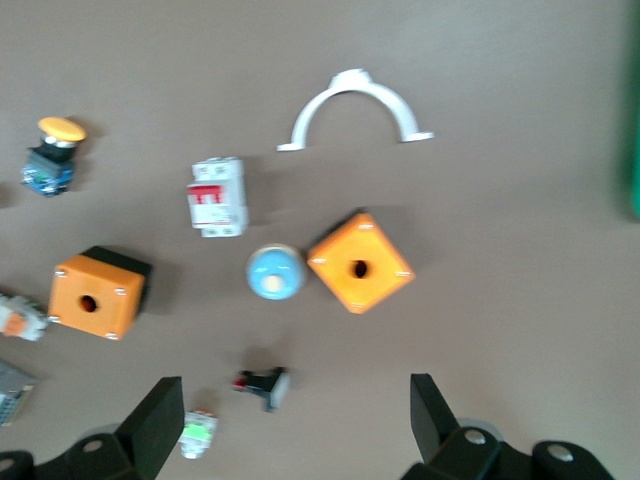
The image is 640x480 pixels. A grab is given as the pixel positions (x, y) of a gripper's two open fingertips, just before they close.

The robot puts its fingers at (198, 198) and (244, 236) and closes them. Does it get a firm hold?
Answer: No

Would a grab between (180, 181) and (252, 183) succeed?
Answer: Yes

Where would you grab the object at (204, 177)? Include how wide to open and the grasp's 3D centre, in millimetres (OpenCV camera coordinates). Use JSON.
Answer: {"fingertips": [[184, 204], [254, 203]], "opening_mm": 74, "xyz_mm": [-107, -39, 402]}

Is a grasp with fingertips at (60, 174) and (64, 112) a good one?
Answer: No

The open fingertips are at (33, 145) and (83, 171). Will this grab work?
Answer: Yes

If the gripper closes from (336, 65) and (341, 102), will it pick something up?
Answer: Yes

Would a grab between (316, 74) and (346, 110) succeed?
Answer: Yes

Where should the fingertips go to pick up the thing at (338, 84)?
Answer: [[350, 60], [352, 101]]

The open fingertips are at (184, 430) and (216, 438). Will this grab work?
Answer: Yes

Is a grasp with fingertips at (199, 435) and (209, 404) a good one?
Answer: No

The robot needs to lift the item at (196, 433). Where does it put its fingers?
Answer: [[184, 425], [220, 433]]

